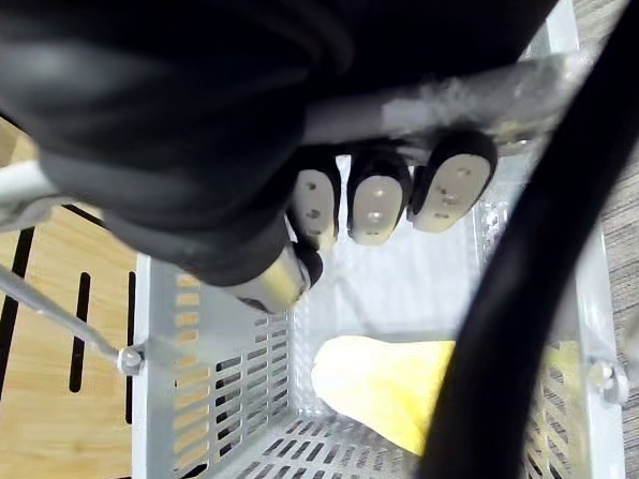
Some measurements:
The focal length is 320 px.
The camera depth at the point at (x=355, y=472) is 242 millimetres.
From where the picture was taken, the point at (x=430, y=116) is about 73 millimetres away.
In terms of distance to the camera, between the point at (x=582, y=315) and the point at (x=548, y=298) the larger belongs to the point at (x=582, y=315).
The point at (x=582, y=315) and the point at (x=190, y=442) are 242 millimetres apart.
The range from the camera to the point at (x=310, y=263) is 114 millimetres.
The distance between the lens and the point at (x=151, y=225) is 58 millimetres.
The distance separating the point at (x=355, y=472) and the point at (x=310, y=263) is roughly 216 millimetres.
The Euclidean distance from the point at (x=430, y=116) to the point at (x=151, y=225) measures 61 millimetres.
